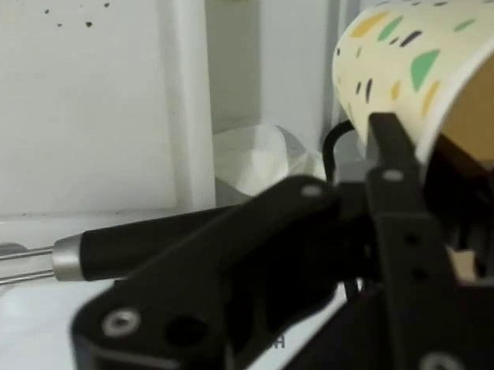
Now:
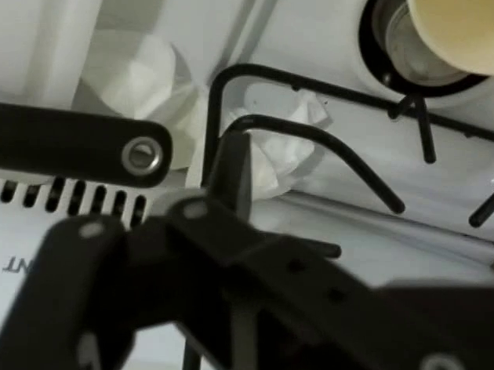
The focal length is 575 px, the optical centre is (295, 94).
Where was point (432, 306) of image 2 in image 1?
on the gripper
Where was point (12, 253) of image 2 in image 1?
hidden
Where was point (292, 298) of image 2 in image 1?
on the gripper
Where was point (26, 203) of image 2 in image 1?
hidden
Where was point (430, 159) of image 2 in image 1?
out of view
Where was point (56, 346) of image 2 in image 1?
on the gripper
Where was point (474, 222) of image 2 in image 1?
out of view
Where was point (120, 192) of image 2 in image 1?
hidden
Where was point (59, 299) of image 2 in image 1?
on the gripper
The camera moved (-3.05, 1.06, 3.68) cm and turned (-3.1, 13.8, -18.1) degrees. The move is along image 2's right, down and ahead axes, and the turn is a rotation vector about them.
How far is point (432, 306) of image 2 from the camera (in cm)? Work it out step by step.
In image 1: it moves with the camera, so can't triangulate
Depth: about 8.9 cm
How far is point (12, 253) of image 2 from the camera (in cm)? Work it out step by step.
In image 1: hidden, so can't triangulate
Depth: about 27.5 cm
